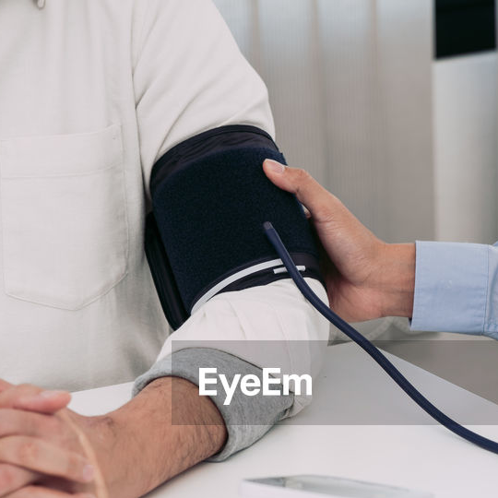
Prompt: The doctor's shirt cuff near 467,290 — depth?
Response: 4 feet

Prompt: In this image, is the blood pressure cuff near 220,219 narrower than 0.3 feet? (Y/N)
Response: N

